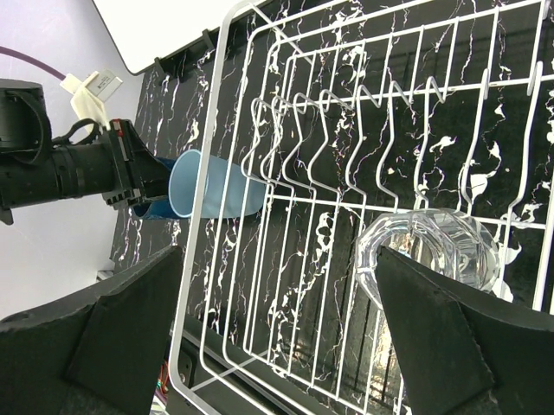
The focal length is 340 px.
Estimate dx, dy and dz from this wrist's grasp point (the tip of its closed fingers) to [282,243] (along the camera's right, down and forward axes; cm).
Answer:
(0.5, 2.0, 27.1)

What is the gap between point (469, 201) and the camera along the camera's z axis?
28.3cm

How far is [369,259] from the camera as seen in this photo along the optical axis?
225mm

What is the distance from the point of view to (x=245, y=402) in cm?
42.8

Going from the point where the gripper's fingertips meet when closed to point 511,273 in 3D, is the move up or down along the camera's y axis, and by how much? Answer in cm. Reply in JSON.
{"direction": "down", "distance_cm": 3.0}

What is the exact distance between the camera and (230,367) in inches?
17.92

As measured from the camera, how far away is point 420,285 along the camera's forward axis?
10.0cm

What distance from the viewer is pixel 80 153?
0.357 meters

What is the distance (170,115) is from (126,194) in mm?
299

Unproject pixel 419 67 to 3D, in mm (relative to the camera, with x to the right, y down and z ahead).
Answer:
(136, -140, 329)

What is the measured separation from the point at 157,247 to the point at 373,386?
0.440 meters

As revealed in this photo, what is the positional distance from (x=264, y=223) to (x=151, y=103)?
0.420 metres

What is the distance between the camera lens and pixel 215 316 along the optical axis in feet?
1.608

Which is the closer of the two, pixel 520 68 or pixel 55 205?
pixel 520 68

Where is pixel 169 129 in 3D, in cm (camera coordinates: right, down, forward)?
(-20.8, -15.3, 63.2)

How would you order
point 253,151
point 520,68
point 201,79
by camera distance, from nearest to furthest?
point 520,68 → point 253,151 → point 201,79

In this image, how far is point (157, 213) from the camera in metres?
0.445

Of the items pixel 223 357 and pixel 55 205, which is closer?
pixel 223 357

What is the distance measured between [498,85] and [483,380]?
0.292m

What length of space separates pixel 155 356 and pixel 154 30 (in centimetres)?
62.4

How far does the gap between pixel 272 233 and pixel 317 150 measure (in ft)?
0.389

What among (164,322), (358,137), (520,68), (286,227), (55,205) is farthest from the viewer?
(55,205)

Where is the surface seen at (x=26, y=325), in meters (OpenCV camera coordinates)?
(-0.051, 0.023, 0.067)

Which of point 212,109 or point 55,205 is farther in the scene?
point 55,205

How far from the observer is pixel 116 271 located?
715 millimetres

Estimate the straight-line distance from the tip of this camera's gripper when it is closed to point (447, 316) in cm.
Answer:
7.9

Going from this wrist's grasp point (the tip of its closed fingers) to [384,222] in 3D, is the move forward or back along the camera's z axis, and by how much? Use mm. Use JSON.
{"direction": "forward", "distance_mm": 75}
